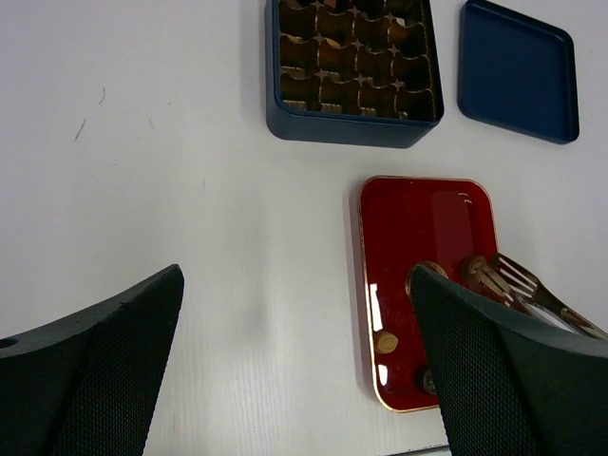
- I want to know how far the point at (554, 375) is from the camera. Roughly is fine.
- about 7 cm
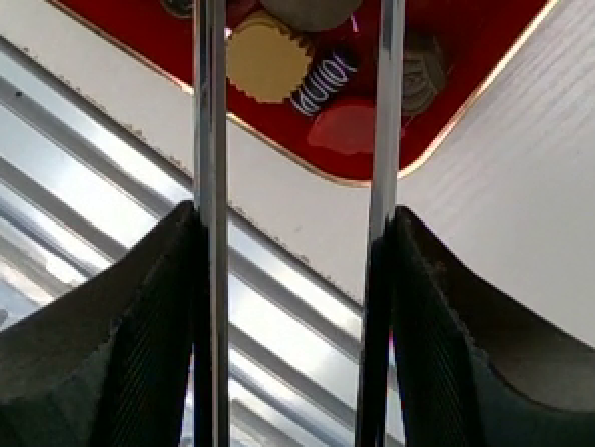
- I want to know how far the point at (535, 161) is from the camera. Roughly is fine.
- about 28 cm
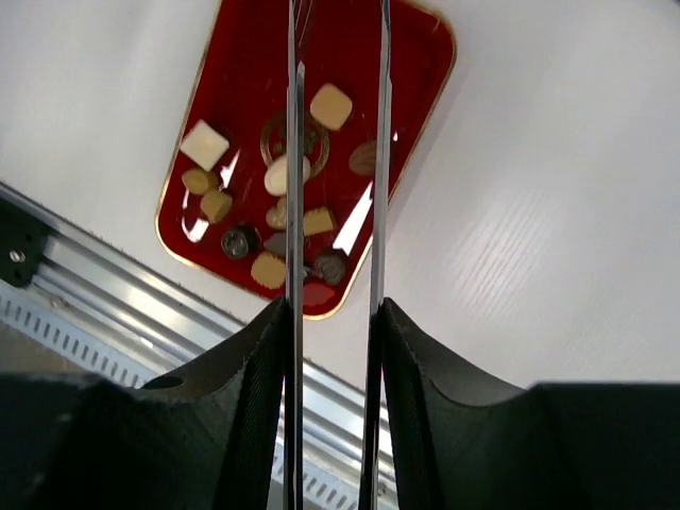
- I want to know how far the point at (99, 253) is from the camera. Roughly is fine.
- about 37 cm
